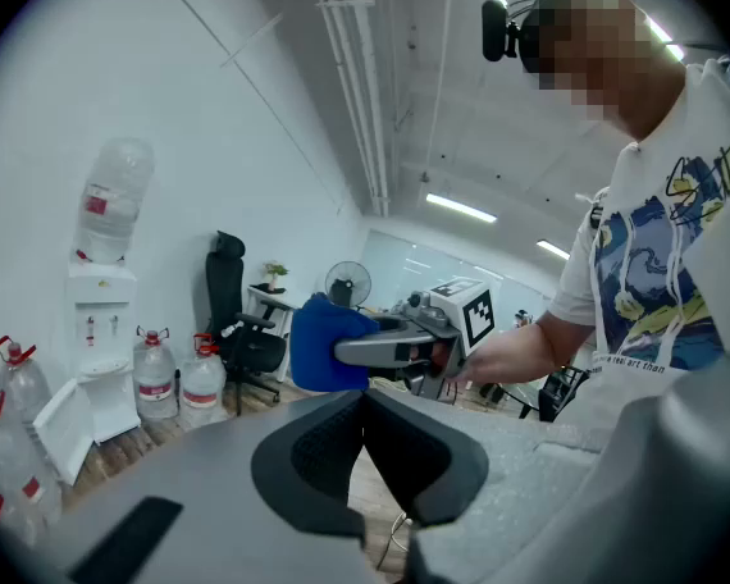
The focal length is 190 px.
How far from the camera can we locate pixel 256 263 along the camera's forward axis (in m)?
1.67

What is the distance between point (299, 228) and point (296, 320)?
2.29 m

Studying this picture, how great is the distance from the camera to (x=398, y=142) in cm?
277.3

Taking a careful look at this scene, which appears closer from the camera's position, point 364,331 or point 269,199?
point 364,331

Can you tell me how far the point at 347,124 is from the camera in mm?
2277

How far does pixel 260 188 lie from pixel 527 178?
426.3 cm

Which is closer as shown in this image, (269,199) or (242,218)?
(242,218)

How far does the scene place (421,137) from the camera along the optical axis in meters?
2.69

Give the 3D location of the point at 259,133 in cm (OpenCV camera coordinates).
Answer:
(-80.9, -121.0, 111.7)

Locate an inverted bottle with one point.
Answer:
(115, 201)

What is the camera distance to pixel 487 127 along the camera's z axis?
207.8cm

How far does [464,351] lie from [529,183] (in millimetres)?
4474

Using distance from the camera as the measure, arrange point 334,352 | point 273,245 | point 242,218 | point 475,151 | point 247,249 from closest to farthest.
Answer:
point 334,352
point 242,218
point 247,249
point 273,245
point 475,151

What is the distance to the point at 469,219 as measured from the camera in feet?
13.19

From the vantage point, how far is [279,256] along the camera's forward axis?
1.99 m

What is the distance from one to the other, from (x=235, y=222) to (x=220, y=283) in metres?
0.51

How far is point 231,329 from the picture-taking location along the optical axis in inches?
50.94

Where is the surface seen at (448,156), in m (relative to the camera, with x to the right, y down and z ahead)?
(1.544, -2.482, 2.956)
